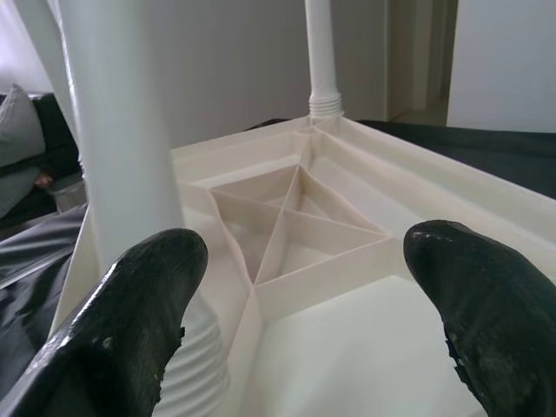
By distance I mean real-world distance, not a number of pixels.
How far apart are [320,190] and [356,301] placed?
0.464 ft

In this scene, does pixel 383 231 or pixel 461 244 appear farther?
pixel 383 231

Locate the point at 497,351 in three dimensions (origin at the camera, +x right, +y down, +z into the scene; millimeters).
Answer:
(41, 28, 66)

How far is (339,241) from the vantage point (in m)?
0.253

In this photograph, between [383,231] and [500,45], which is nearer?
[383,231]

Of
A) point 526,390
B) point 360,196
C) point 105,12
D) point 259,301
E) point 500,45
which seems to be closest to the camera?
point 526,390

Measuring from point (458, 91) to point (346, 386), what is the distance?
454 mm

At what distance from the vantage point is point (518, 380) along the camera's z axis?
62mm

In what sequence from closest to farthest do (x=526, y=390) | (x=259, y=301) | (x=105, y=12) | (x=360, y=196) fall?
(x=526, y=390)
(x=105, y=12)
(x=259, y=301)
(x=360, y=196)

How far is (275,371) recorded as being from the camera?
16.9 cm

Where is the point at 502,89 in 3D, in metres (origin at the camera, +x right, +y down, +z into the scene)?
(0.284, -0.142, 0.439)

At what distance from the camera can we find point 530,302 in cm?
6.1

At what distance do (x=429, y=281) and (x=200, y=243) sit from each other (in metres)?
0.062

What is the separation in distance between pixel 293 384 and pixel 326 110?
1.245ft

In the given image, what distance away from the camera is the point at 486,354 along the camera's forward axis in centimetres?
6.8

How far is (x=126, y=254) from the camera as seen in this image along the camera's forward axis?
7.6 cm

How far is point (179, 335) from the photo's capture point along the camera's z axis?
0.261 feet

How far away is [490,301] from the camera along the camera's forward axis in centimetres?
6.8

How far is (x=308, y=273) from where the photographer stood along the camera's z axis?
0.216m

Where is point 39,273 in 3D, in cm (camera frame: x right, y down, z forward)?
(-27.0, 8.1, 39.1)

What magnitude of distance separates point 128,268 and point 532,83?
1.653ft

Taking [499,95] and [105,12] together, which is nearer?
[105,12]

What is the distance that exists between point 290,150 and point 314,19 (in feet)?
0.546
